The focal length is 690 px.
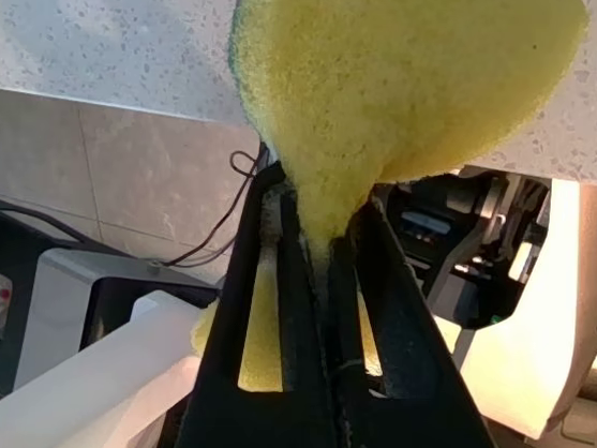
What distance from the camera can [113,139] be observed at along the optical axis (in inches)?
62.31

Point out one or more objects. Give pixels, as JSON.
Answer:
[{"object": "soft yellow sponge", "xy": [390, 20]}]

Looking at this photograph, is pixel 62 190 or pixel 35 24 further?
pixel 62 190

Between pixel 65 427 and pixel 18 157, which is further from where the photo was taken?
pixel 18 157

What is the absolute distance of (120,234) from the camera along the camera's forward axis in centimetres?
169.2

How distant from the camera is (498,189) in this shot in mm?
1044

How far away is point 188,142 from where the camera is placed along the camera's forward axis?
149.5cm

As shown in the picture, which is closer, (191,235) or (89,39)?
(89,39)

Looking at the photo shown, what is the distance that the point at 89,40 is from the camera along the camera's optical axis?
387 millimetres

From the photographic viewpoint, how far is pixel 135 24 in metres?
0.374

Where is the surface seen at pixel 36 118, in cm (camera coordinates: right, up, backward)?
(-65.1, 26.1, -166.0)

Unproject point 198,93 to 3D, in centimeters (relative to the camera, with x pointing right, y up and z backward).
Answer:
(-5.5, 7.0, -36.9)

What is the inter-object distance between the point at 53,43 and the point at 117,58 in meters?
0.047

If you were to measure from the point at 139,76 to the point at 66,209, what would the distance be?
144.7cm

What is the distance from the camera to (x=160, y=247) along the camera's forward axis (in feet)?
5.412

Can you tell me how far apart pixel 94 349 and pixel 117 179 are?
129.0 cm

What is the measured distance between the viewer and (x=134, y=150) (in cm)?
156.9

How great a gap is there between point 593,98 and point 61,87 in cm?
28.9
